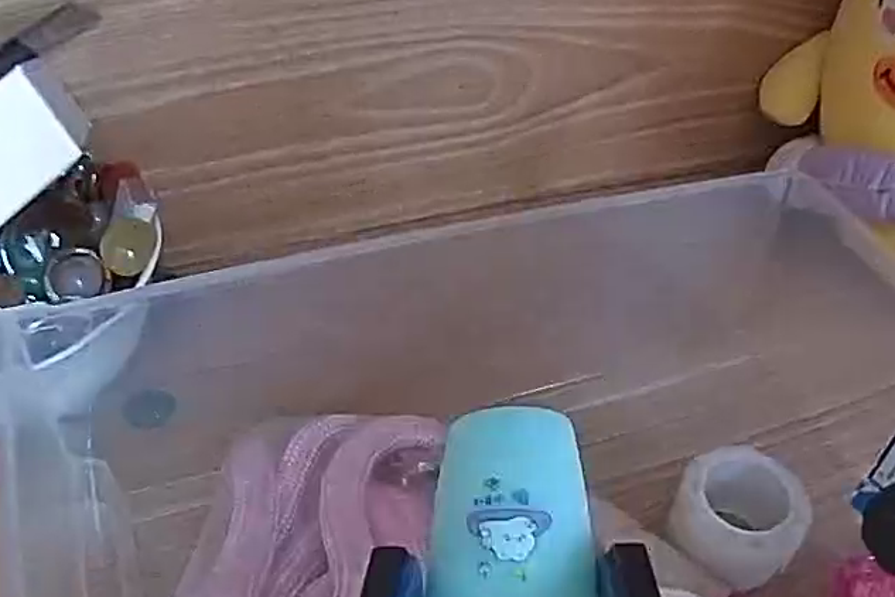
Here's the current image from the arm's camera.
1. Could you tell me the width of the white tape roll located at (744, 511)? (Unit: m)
0.039
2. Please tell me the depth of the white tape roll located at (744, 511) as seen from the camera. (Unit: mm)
244
